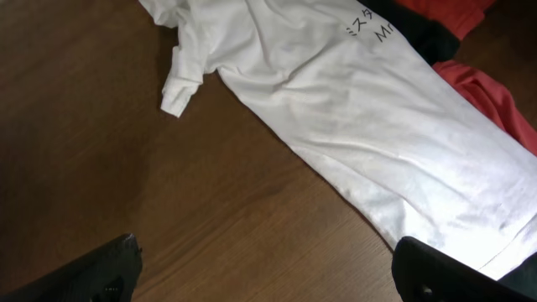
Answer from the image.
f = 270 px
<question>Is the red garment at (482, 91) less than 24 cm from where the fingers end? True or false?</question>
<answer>false</answer>
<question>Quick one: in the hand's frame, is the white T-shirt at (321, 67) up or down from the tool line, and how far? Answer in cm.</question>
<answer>up 2.8 cm</answer>
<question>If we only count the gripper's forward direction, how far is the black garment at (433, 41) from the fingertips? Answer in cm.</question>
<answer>26.9 cm</answer>
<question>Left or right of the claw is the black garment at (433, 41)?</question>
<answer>right</answer>
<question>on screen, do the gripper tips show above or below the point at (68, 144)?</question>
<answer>below</answer>
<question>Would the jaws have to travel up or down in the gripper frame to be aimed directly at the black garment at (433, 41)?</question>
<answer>up</answer>
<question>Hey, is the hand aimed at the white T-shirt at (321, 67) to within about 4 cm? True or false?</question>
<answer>false</answer>
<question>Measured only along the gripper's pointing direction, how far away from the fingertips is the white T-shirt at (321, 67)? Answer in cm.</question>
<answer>24.8 cm</answer>
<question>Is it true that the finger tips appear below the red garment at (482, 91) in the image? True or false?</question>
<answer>true</answer>
